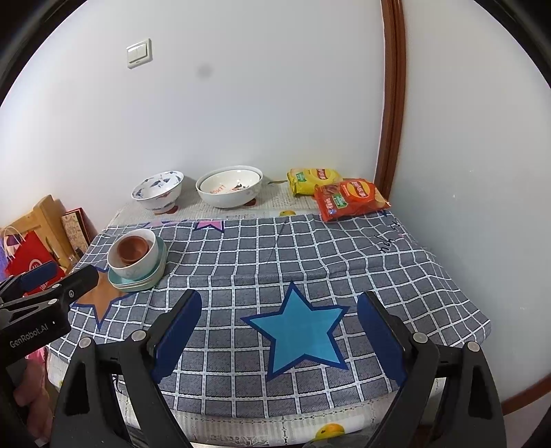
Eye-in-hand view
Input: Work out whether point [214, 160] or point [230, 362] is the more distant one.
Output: point [214, 160]
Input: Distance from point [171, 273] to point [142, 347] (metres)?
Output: 0.357
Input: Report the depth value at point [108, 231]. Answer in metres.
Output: 0.509
